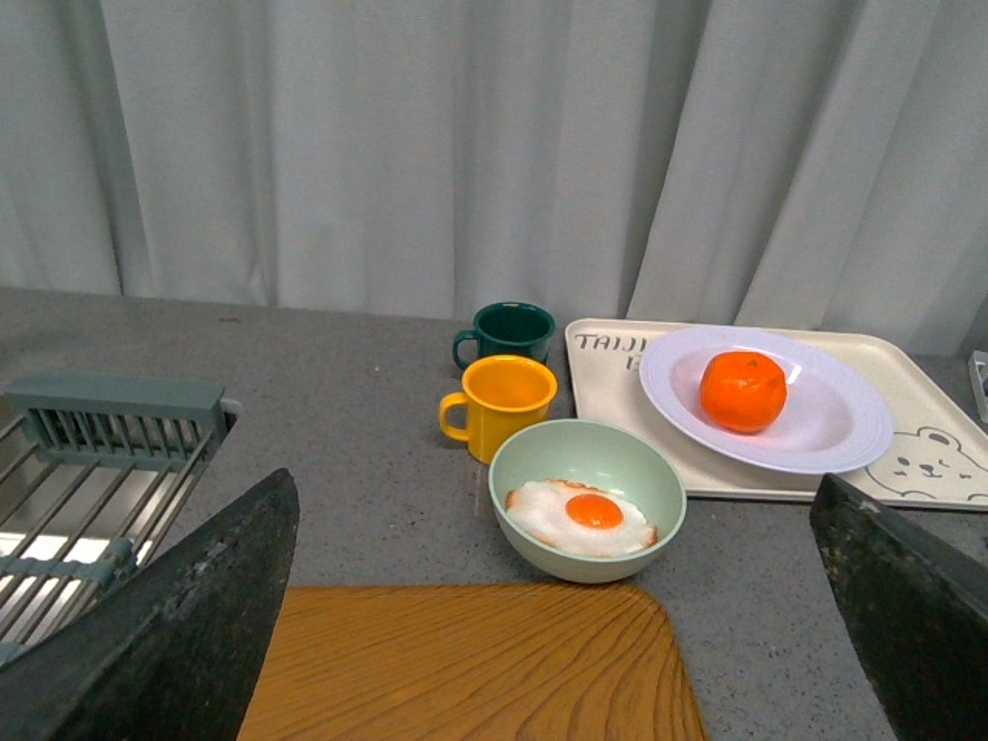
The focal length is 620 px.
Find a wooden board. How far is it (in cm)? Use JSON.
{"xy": [499, 659], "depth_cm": 36.0}
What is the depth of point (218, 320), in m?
0.712
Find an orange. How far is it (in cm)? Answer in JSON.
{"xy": [743, 385], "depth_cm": 53.8}
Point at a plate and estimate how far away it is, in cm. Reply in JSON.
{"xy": [831, 428], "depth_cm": 58.4}
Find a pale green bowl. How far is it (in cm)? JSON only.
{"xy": [584, 451], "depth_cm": 48.6}
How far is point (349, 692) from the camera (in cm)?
34.0
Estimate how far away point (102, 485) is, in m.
0.564
